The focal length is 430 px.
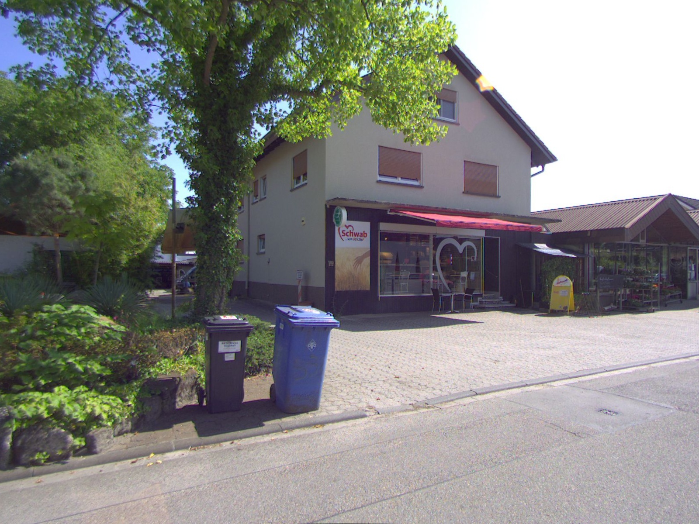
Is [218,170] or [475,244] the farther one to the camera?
[475,244]

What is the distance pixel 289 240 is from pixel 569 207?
46.9 ft

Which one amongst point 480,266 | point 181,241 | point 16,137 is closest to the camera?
point 181,241

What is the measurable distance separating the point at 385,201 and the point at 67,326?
10.8 m

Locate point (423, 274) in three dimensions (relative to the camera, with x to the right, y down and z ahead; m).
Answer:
(3.31, 0.55, 19.17)

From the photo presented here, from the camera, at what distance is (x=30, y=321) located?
4858 mm

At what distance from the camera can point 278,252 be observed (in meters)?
17.8

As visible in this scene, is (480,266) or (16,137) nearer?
(480,266)

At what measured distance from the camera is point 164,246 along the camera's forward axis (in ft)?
27.2

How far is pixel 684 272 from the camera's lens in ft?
72.3

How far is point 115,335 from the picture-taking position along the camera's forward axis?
503 cm

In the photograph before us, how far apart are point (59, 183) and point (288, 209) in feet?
27.8

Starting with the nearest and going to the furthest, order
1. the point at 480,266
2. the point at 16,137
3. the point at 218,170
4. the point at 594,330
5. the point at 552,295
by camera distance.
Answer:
the point at 218,170 < the point at 594,330 < the point at 552,295 < the point at 480,266 < the point at 16,137

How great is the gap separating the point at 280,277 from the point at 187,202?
10229 mm

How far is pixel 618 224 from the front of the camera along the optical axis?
16.8 meters

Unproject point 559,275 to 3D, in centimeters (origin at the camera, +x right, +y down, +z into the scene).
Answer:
(774, 47, 1588)

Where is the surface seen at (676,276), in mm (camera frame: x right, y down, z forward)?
(17238, 732, 22715)

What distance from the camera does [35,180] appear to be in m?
15.6

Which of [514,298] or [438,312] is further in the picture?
[514,298]

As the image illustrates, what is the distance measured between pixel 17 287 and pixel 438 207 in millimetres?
12611

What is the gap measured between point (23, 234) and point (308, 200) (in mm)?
13020

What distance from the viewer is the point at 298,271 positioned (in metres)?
15.1

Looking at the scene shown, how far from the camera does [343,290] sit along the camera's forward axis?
1436cm
